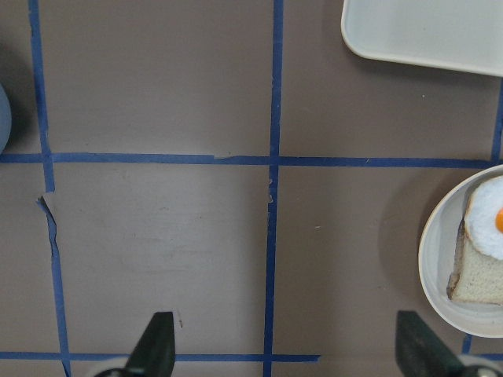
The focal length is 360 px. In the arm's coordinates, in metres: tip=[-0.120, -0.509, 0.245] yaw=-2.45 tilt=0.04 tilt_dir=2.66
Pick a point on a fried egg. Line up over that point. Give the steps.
Fried egg: pixel (484, 212)
Where the gripper would land: (262, 208)
Error right in the image ≈ 0.230 m
Error up in the image ≈ -0.005 m
Image right, in the arm's axes = (cos(yaw), sin(yaw)) = (cos(-2.45), sin(-2.45)) = (-0.770, -0.638)
Image up, in the arm's axes = (-sin(yaw), cos(yaw)) = (0.638, -0.770)
Move = error right × image right + error up × image up = 0.230 × (-0.770, -0.638) + (-0.005) × (0.638, -0.770) = (-0.180, -0.143) m
Target = tip + move = (-0.120, -0.509) + (-0.180, -0.143) = (-0.300, -0.652) m
Length of the move = √((-0.180)² + (-0.143)²) = 0.230 m
Already lined up (within 0.02 m)? 0.230 ≥ 0.02, so no
